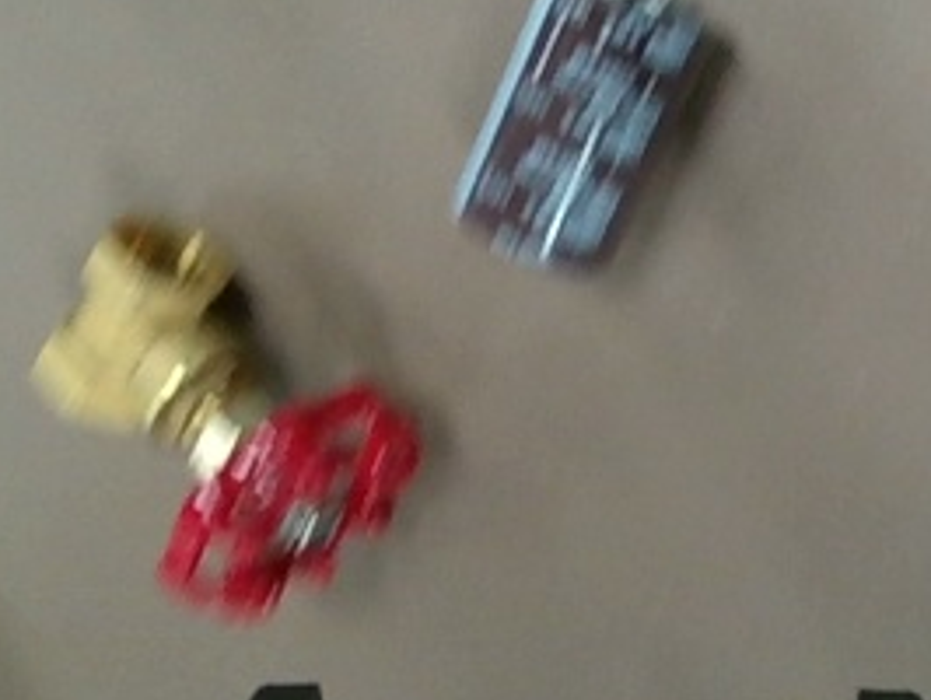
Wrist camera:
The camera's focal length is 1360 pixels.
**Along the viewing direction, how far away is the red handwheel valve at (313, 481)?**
23 cm.

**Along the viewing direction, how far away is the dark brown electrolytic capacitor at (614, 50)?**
22 cm.

